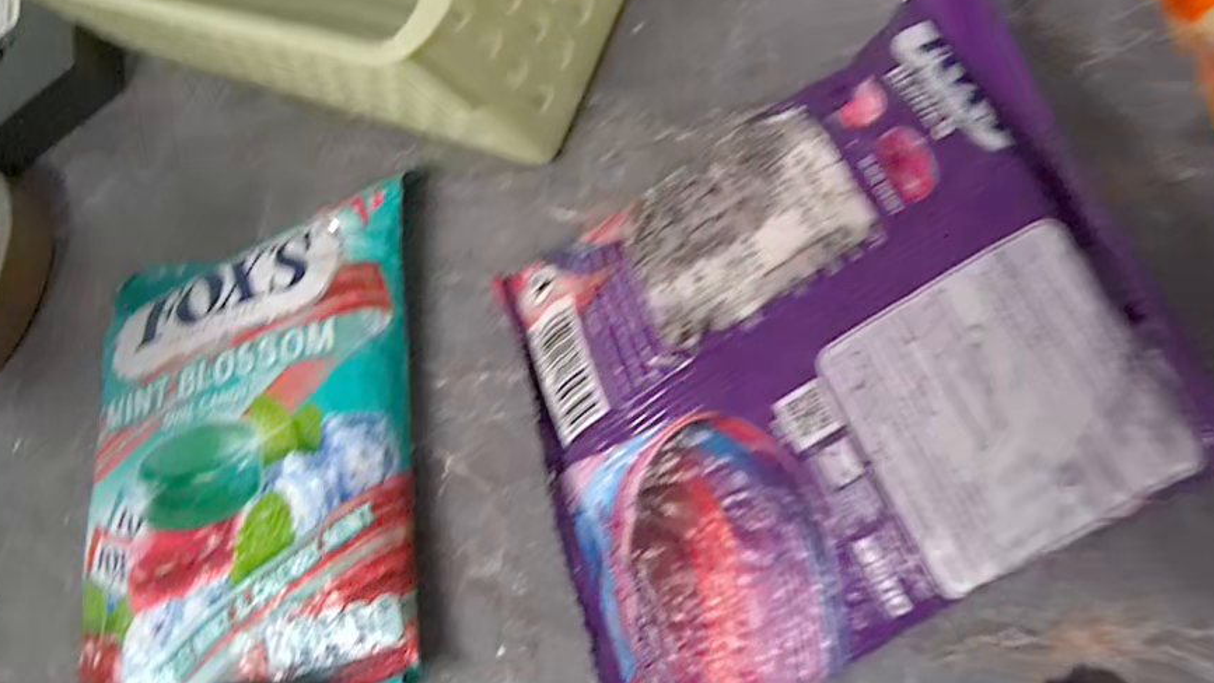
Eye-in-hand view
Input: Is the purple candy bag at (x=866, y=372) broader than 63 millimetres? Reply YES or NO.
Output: YES.
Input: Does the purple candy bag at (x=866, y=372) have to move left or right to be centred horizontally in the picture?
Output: left
